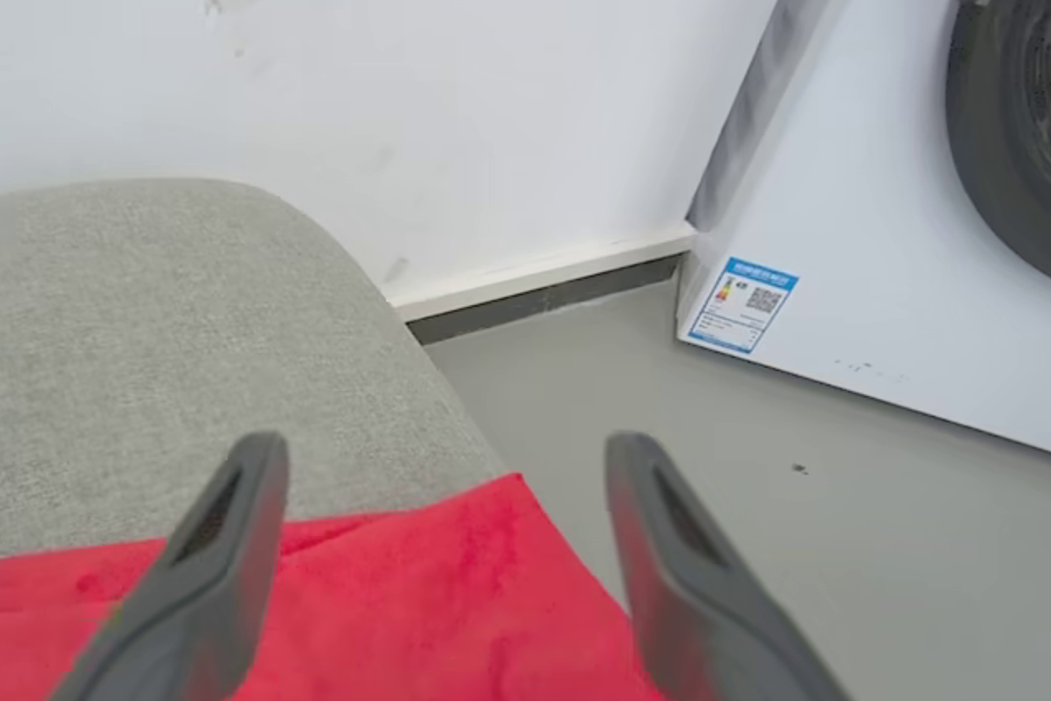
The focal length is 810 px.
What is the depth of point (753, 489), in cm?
78.6
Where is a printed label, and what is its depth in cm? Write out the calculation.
Location: (743, 302)
Opposite edges: (719, 345), (765, 267)
Size in pixels = √((765 - 719)² + (345 - 267)²) = 91 px
Real size ≈ 9.6 cm
Distance from the camera = focal length · real size / size in pixels = 810 · 9.6 / 91 = 85.5 cm
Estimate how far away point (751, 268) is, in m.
0.80
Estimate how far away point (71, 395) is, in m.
0.28
